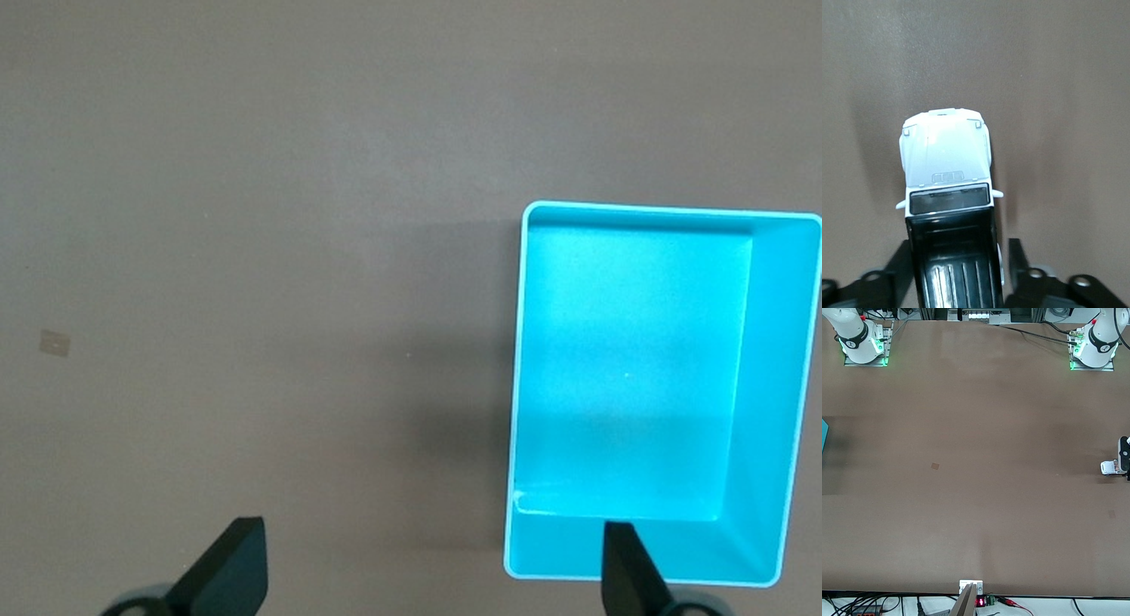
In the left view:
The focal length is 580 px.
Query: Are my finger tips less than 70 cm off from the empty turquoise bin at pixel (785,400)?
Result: Yes
